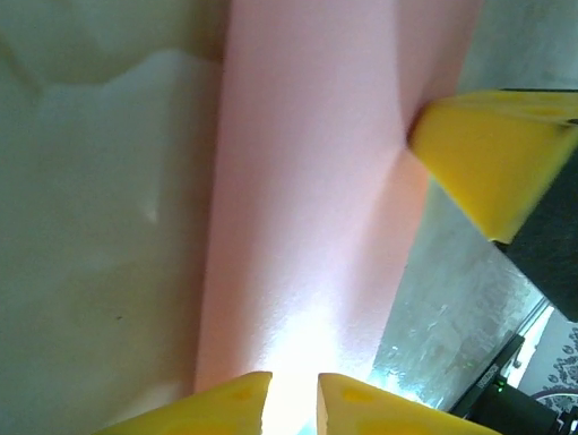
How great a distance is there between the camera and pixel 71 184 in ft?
0.21

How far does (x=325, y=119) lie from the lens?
0.326 ft

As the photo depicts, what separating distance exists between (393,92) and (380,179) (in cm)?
2.5

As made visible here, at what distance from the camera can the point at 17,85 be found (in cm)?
5.4

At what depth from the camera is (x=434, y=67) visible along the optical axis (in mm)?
126

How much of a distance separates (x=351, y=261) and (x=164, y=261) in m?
0.07

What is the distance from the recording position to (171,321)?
0.290 ft

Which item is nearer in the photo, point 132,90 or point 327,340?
point 132,90

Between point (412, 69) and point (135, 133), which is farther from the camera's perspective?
point (412, 69)

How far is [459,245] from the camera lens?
0.21 m

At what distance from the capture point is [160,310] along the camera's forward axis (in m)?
0.09

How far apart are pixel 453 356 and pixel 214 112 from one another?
0.883 feet

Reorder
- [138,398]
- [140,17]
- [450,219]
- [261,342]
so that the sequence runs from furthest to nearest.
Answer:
1. [450,219]
2. [261,342]
3. [138,398]
4. [140,17]

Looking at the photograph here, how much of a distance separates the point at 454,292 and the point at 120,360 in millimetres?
190

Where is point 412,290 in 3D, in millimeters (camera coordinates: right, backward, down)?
(51, -183, 30)

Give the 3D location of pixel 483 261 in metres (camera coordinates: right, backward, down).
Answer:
(0.110, -0.250, 0.025)

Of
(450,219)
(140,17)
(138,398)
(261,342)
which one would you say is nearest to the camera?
(140,17)

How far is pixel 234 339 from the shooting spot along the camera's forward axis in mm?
106

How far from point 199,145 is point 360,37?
0.05 meters

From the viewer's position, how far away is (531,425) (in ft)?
1.25

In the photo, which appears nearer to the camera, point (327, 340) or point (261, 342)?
point (261, 342)

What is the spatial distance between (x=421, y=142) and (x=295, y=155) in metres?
0.05

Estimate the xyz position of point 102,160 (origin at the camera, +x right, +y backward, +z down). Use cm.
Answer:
(-2.7, -6.6, -0.8)
